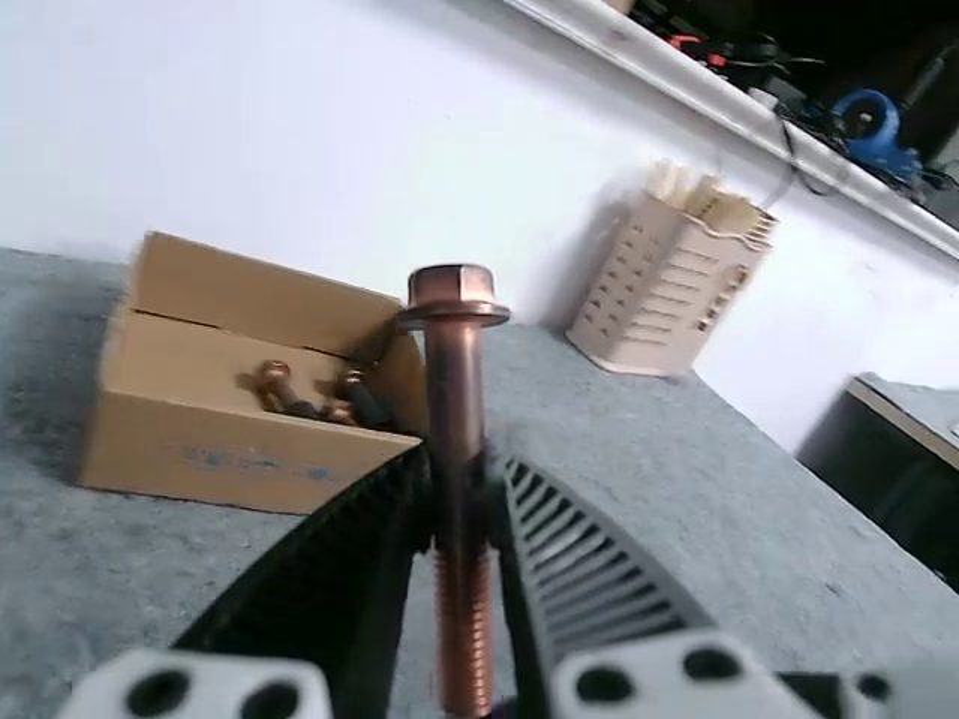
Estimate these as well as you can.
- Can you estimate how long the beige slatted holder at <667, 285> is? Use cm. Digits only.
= 20.3
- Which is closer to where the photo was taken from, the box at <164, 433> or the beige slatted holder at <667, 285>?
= box
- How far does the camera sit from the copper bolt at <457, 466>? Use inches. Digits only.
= 4.6
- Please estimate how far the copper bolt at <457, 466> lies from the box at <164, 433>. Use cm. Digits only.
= 19.5
